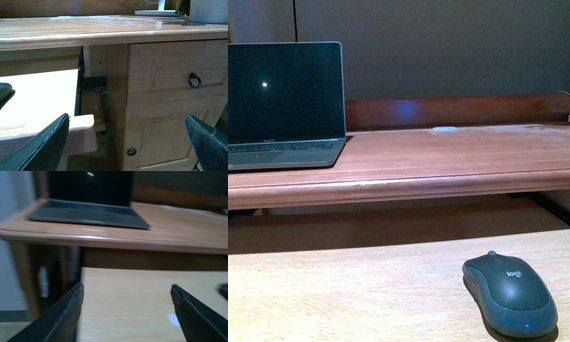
(1) Give me the range from the camera to the cabinet door @ (167, 142).
Solution: 589 mm
(2) In this picture, how far from the camera is the spot at pixel (217, 133)?
Solution: 78 mm
(3) the spot at pixel (83, 41) or the spot at pixel (102, 22) nearer to camera
Solution: The spot at pixel (83, 41)
(4) How far off is the spot at pixel (217, 133) from the spot at pixel (54, 138)?
Solution: 91 mm
(5) The spot at pixel (140, 53) from the cabinet door @ (167, 142), distance?
Solution: 425 mm
